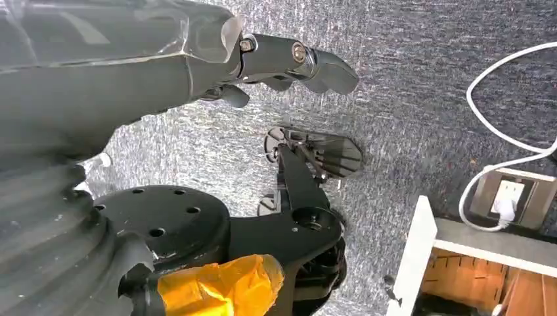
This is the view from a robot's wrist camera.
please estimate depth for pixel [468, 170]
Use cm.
It's roughly 56.3 cm from the lens.
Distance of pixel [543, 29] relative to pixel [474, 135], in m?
About 0.196 m.
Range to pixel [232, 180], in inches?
It's 31.4 in away.
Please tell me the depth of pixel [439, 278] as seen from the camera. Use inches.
24.1 in, roughly.
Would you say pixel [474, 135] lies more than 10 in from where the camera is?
yes
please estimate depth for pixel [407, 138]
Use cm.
The camera is 59.1 cm from pixel [407, 138].
